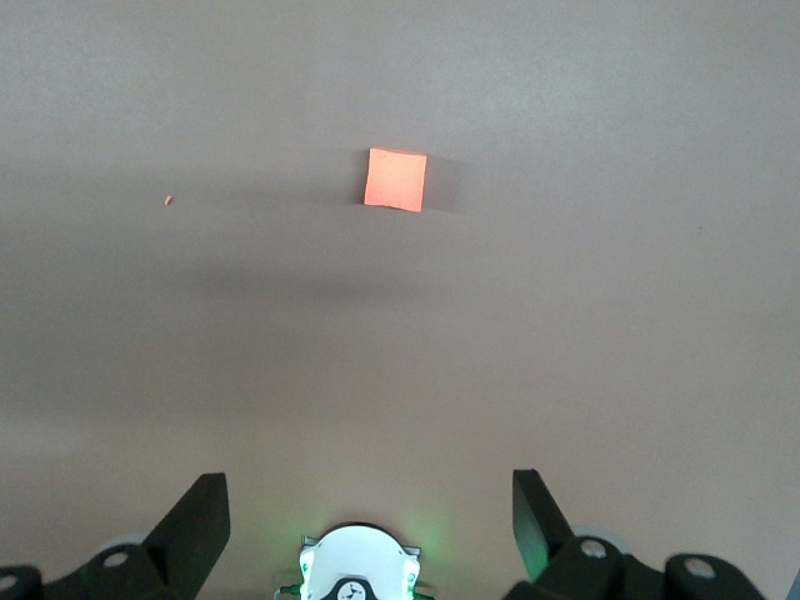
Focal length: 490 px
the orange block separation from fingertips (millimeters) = 410
